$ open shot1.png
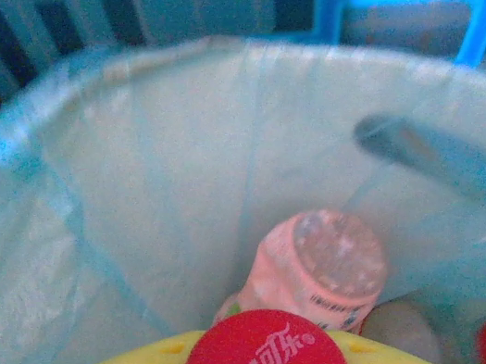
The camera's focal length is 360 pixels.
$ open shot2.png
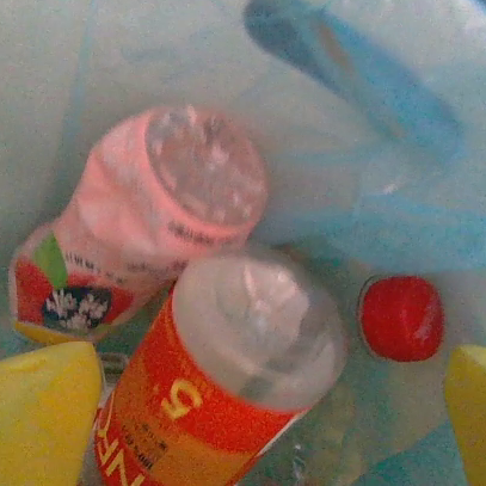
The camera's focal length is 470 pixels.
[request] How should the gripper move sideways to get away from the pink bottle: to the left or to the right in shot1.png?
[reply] left
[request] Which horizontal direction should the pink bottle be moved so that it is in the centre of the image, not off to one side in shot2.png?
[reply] right
